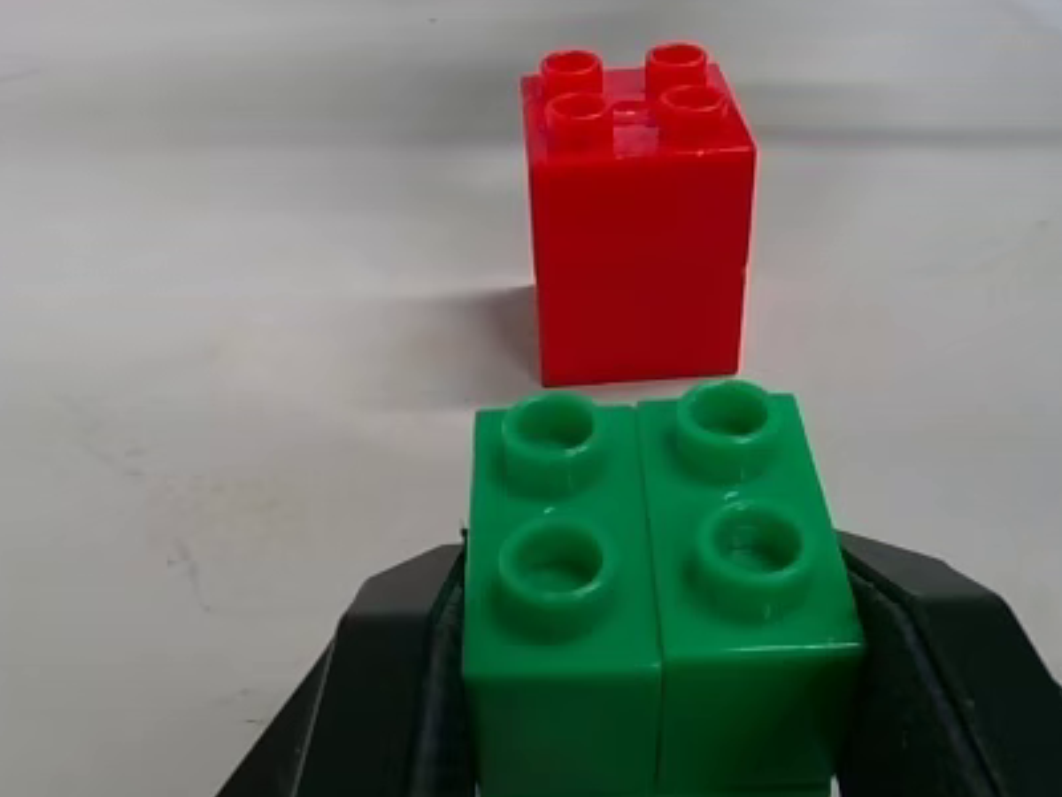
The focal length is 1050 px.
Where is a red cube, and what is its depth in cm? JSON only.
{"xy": [635, 213], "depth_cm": 14.4}
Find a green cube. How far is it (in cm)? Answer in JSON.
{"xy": [673, 628], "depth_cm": 8.0}
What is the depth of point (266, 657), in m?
0.13
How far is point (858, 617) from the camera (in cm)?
8.1
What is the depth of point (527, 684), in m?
0.08
